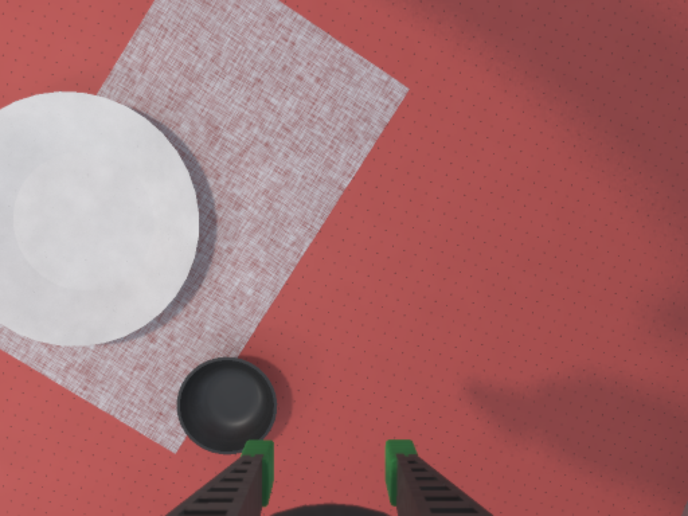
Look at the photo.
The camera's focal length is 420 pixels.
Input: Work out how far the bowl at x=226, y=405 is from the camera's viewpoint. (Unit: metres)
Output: 0.410 metres
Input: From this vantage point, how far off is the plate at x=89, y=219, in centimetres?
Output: 39.7 centimetres
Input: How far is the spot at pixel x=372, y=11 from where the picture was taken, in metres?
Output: 0.398 metres
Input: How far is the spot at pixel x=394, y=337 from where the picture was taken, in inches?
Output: 16.4 inches
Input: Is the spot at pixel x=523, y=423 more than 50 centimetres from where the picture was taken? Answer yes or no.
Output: No
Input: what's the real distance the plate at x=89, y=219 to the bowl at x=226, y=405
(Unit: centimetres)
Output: 21.9 centimetres
